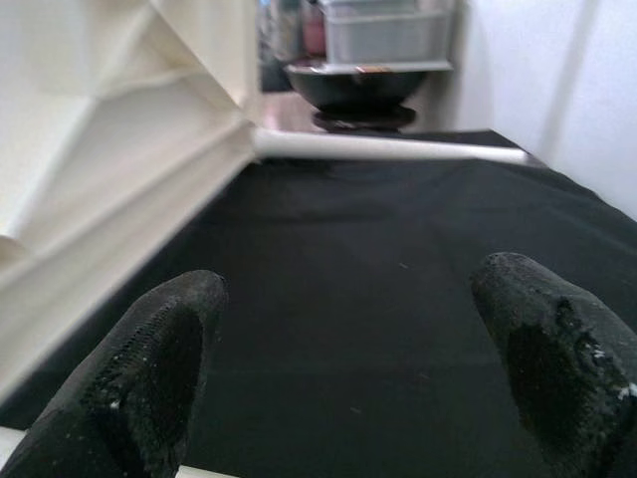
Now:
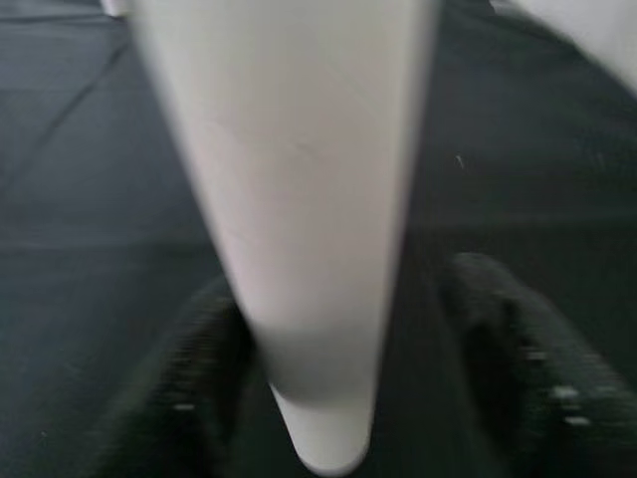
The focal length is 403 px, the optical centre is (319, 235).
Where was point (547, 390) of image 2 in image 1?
on the gripper
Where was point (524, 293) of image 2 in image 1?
on the gripper
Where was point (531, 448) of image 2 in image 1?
on the gripper
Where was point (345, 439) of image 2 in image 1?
out of view
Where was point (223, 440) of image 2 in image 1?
on the gripper
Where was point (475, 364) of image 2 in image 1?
on the gripper
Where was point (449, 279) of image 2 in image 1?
on the gripper
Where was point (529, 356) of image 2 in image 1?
on the gripper
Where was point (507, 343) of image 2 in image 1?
on the gripper
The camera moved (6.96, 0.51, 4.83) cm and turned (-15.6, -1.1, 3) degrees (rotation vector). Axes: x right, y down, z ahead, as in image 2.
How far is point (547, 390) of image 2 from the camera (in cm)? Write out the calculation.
In image 1: it moves with the camera, so can't triangulate
Depth ≈ 5.9 cm
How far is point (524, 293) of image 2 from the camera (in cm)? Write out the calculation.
In image 1: it moves with the camera, so can't triangulate
Depth ≈ 7.5 cm
